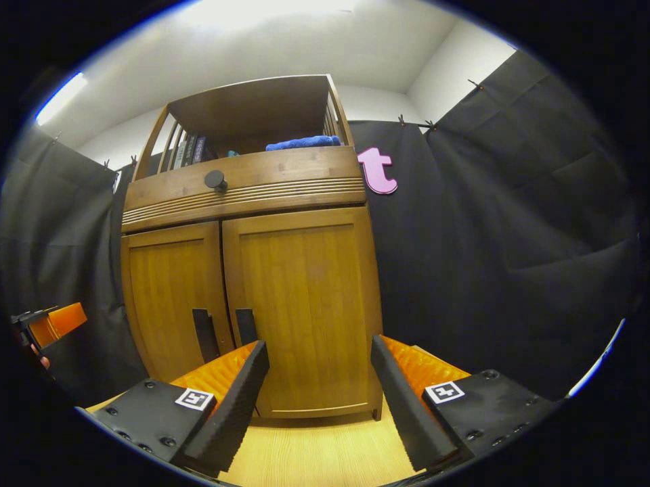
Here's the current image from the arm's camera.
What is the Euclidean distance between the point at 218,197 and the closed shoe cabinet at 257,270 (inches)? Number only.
6.9
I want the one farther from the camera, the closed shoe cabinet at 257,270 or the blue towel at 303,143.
blue towel
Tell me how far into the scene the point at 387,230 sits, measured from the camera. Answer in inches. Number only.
41.9
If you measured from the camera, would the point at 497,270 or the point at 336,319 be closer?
point at 336,319
